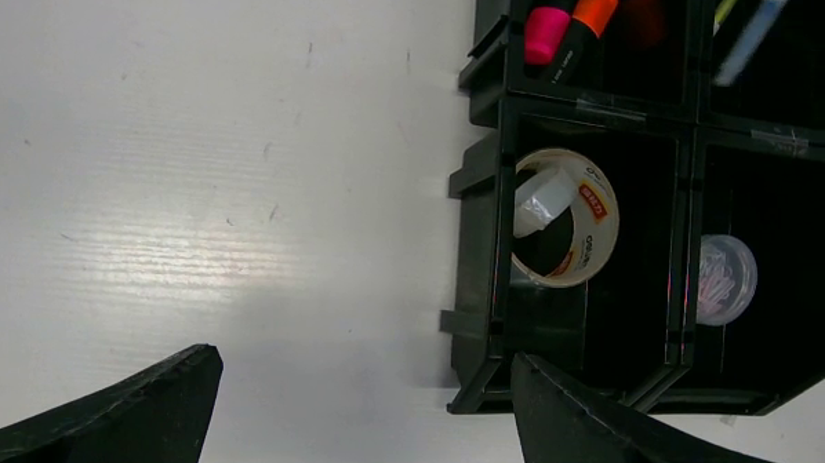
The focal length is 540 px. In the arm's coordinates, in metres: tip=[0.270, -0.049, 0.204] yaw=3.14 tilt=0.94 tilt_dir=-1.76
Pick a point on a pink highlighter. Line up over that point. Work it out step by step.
Pink highlighter: at (547, 24)
Spot straight below the gripper: (297, 339)
Offset right in the picture ≈ 0.156 m
Offset up in the picture ≈ 0.207 m
Picture right, in the arm's axes = (cos(yaw), sin(yaw)) = (cos(3.14), sin(3.14)) = (-1.000, 0.002)
Picture up, in the arm's axes = (-sin(yaw), cos(yaw)) = (-0.002, -1.000)
Move = offset right × picture right + offset up × picture up = 0.156 × (-1.000, 0.002) + 0.207 × (-0.002, -1.000) = (-0.156, -0.207) m
Target = tip + move = (0.270, -0.049) + (-0.156, -0.207) = (0.114, -0.256) m
Distance to move = √((-0.156)² + (-0.207)²) = 0.259 m
Already lined up (within 0.02 m)? 0.259 ≥ 0.02, so no
